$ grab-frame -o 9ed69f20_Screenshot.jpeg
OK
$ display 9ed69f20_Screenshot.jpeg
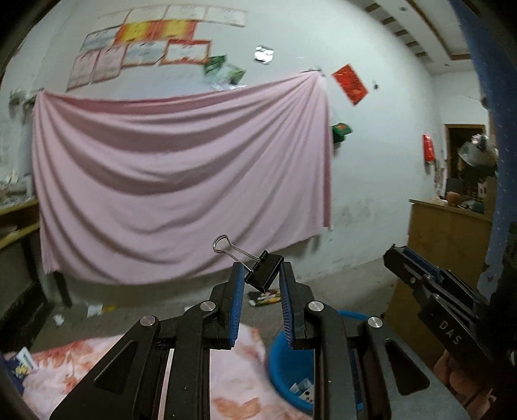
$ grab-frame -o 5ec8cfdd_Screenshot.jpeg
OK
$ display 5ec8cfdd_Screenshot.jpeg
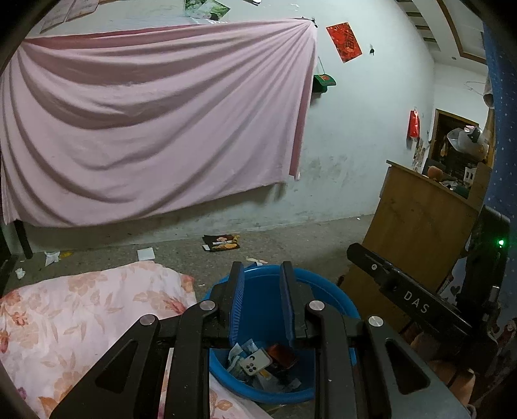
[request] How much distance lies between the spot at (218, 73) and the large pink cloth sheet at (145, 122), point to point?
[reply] About 40.4 centimeters
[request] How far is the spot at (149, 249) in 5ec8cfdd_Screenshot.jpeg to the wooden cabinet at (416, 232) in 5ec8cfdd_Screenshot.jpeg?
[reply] About 124.6 centimeters
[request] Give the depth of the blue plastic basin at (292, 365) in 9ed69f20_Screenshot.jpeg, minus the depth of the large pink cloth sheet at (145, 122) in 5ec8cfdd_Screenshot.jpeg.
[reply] -33.9 centimeters
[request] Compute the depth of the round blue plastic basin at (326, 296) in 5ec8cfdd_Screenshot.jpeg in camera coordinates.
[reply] About 34.0 centimeters
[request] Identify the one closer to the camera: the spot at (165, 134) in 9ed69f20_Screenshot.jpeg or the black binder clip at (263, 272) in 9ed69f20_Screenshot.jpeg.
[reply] The black binder clip at (263, 272) in 9ed69f20_Screenshot.jpeg
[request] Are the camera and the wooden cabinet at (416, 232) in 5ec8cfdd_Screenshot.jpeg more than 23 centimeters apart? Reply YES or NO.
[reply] YES
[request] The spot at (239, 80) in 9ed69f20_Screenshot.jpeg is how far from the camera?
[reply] About 93.7 centimeters
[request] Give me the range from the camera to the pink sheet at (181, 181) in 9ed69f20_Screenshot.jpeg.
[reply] About 90.0 centimeters
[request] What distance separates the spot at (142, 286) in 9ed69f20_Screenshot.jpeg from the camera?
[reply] About 94.9 centimeters
